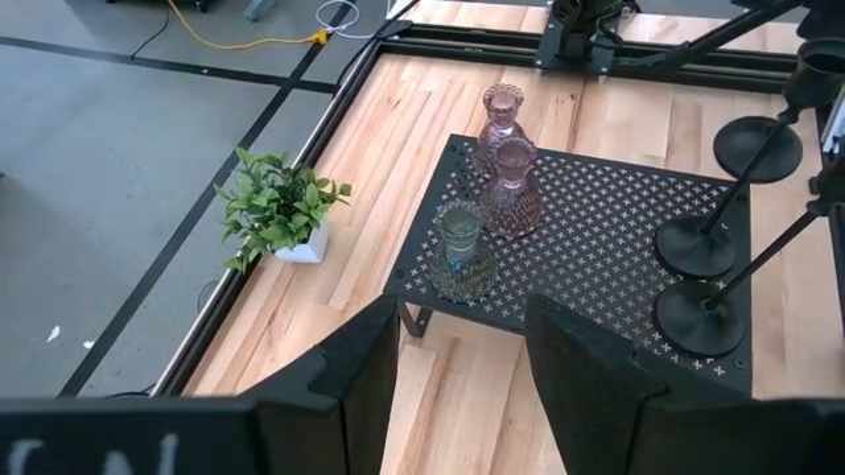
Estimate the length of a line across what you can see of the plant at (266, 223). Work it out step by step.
Real size ≈ 14.5 cm
Opposite edges: (242, 271), (295, 167)
Size in pixels = √((295 − 242)² + (271 − 167)²) = 117 px
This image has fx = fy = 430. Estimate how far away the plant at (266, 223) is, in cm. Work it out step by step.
Distance = focal length × real size ÷ size in pixels = 430 × 14.5 ÷ 117 = 53.3 cm
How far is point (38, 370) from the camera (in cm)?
153.3
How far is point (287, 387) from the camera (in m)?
0.060
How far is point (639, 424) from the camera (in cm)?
6.0
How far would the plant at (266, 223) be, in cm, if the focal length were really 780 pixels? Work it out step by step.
Distance = focal length × real size ÷ size in pixels = 780 × 14.5 ÷ 117 = 96.7 cm
